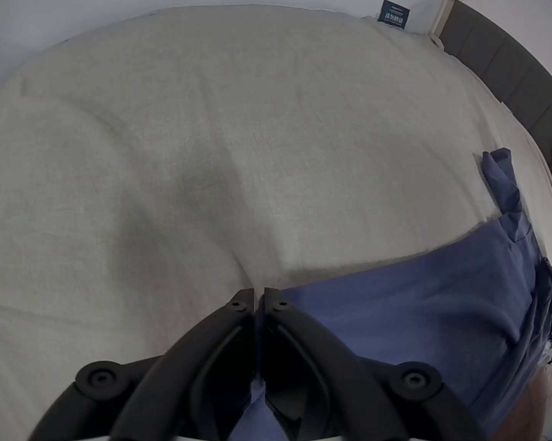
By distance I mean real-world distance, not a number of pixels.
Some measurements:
What is the direct line distance between the point at (242, 30) and the point at (75, 259)?
Approx. 46.9cm.

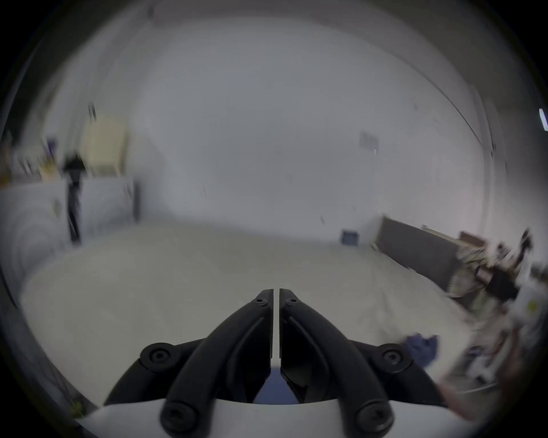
What is the direct line distance between the point at (326, 184) and the point at (352, 212)?
Approx. 34.7cm.

